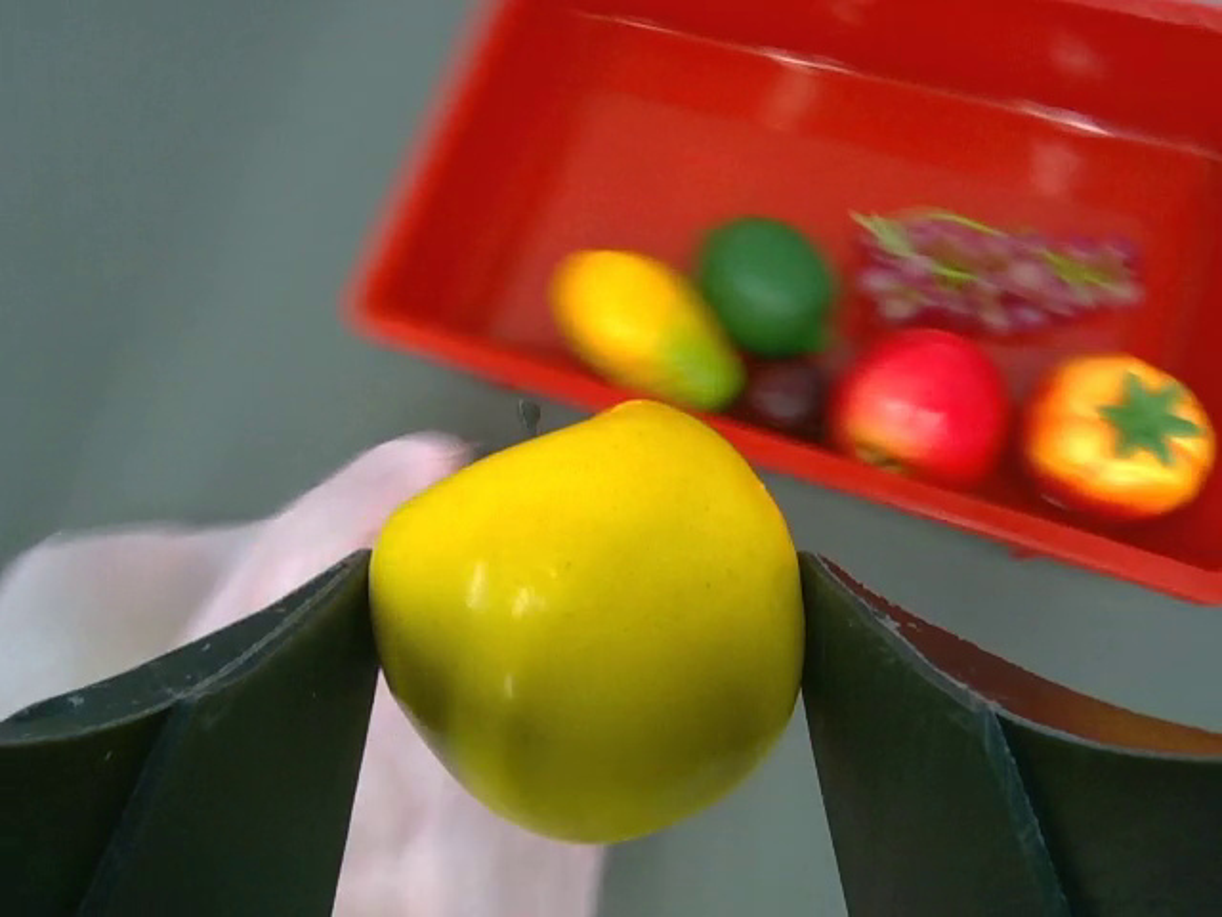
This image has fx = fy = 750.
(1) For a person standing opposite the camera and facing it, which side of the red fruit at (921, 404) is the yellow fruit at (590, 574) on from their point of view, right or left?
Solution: Right.
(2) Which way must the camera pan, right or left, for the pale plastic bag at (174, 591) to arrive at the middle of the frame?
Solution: Left.
